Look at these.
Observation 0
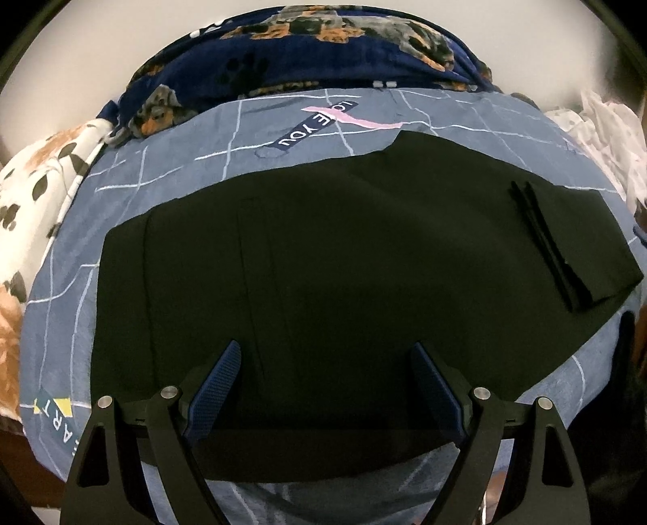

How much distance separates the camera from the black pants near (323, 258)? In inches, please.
5.3in
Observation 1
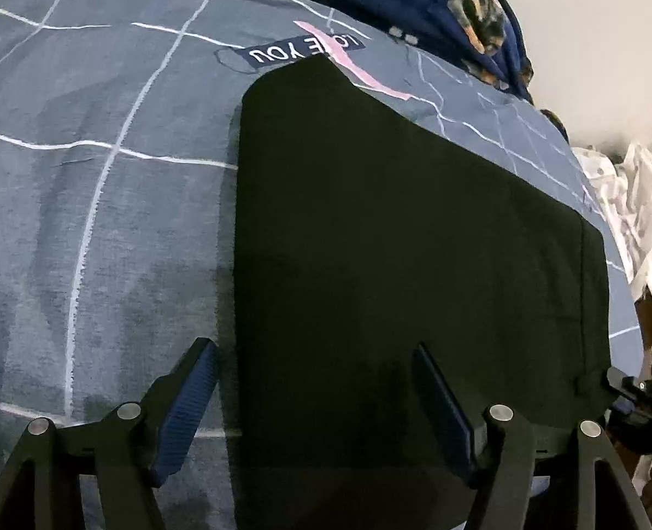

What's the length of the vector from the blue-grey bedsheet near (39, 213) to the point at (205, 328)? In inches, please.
3.6in
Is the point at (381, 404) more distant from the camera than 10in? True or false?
False
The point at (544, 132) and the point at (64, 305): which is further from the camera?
The point at (544, 132)
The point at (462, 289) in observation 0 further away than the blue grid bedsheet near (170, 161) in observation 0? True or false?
False
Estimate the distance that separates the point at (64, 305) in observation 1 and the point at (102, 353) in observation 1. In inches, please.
1.0in
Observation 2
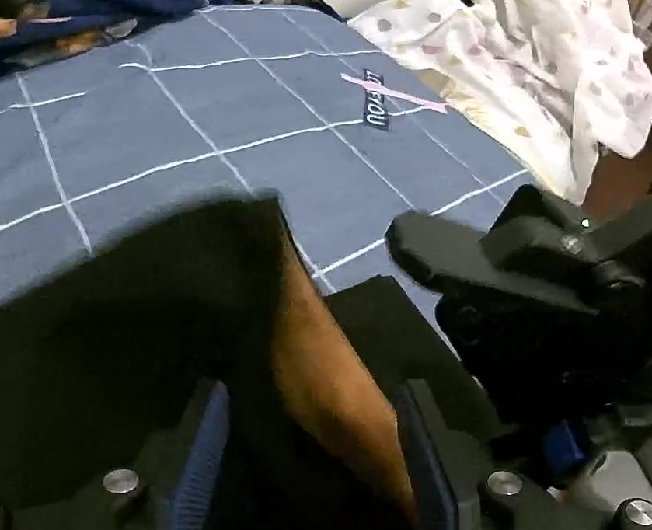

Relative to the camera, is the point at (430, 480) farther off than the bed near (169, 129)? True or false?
False
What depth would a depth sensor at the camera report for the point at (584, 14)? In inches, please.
31.9in
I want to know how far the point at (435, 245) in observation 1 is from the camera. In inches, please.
6.4in
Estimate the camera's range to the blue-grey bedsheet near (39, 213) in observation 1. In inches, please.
4.1in
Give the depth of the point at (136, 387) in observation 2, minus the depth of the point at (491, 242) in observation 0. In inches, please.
2.3in
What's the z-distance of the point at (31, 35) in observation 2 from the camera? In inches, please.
12.2in
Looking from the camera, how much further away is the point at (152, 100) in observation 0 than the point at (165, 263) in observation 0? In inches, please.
5.0in
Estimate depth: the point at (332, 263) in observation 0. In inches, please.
5.2in
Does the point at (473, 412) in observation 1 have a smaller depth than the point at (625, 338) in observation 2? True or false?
True
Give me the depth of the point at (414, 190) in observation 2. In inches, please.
16.3in
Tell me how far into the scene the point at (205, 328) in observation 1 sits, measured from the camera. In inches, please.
5.0in
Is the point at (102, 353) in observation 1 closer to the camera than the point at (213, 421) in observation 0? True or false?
False
